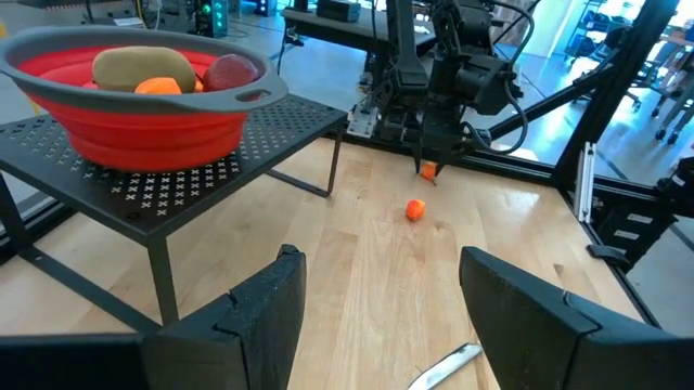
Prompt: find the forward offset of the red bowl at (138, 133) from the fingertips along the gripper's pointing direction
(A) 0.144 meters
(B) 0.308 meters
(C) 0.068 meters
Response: A

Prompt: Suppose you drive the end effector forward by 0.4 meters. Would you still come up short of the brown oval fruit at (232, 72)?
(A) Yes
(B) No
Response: B

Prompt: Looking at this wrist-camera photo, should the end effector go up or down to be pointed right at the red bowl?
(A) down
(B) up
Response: B

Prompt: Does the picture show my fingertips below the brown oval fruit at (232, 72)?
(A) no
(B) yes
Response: B

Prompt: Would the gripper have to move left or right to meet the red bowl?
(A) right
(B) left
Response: B

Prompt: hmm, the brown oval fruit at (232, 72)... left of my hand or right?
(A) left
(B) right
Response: A

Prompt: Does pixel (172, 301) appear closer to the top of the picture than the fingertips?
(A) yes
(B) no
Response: B

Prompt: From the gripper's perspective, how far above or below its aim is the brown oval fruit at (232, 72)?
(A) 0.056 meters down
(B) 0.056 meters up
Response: B

